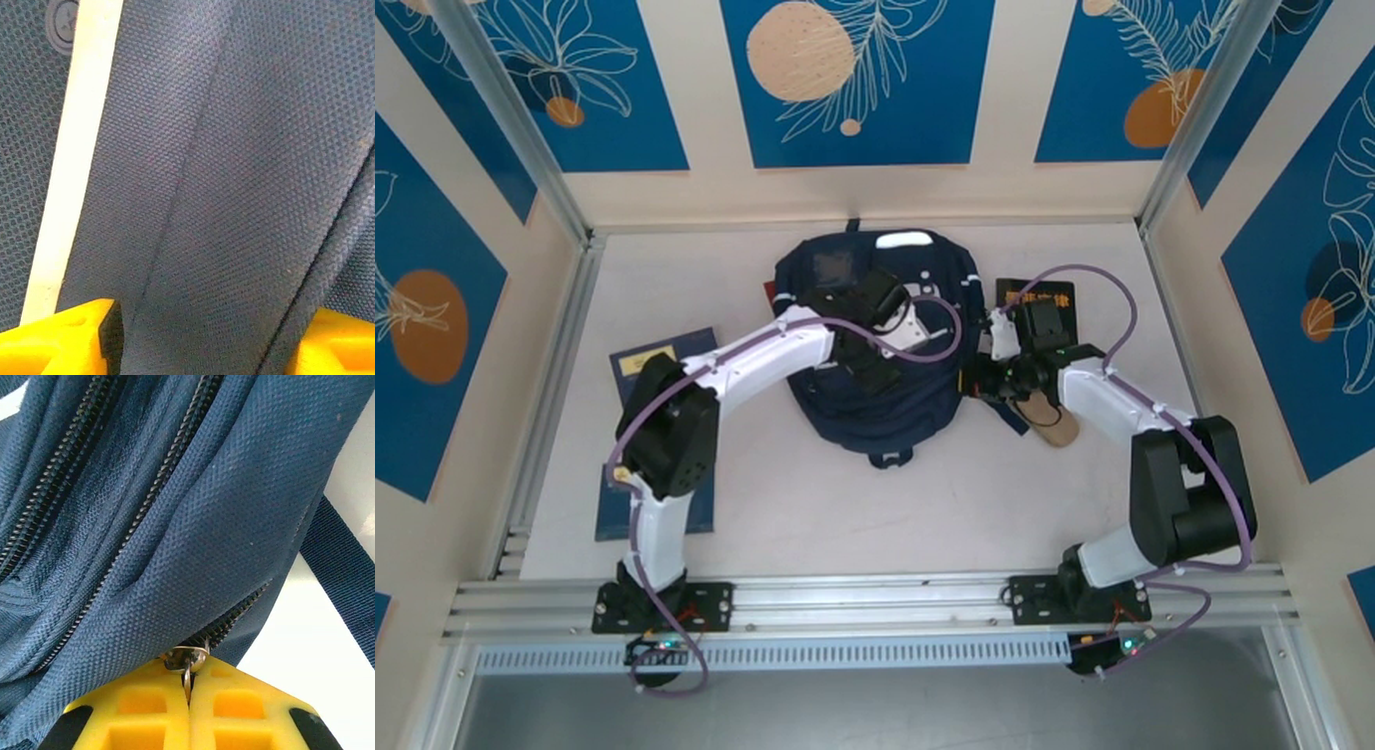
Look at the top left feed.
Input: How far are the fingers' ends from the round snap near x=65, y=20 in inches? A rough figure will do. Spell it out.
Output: Three inches.
